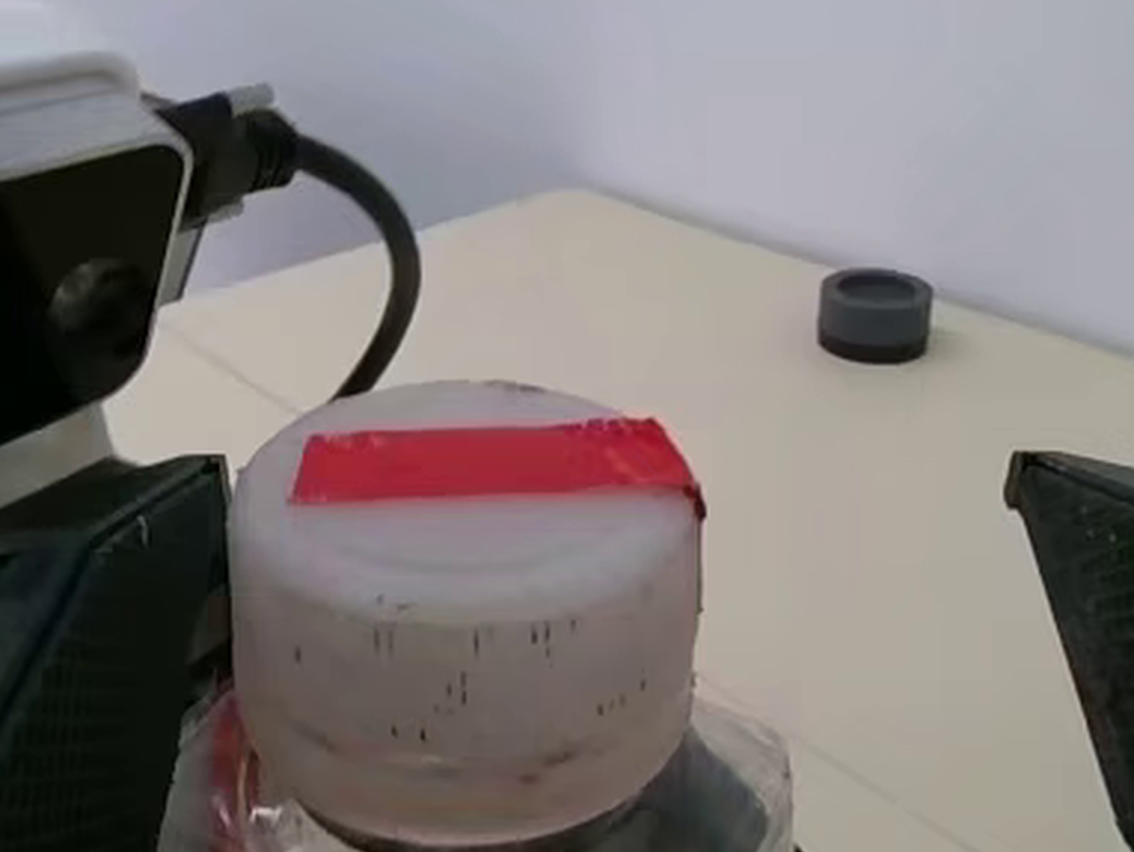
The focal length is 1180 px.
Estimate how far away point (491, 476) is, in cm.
10.2
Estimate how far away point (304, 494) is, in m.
0.10
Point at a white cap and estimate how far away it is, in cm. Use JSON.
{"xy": [467, 666], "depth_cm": 8.9}
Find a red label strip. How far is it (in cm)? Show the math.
Pixel: (607, 455)
Endpoints: (305, 456), (688, 467)
Apparent span = √((688 − 305)² + (467 − 456)²) = 383 px
Real span ≈ 3.4 cm
Distance = focal length × real span ÷ apparent span = 1180 × 3.4 ÷ 383 = 10.5 cm
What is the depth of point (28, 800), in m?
0.07
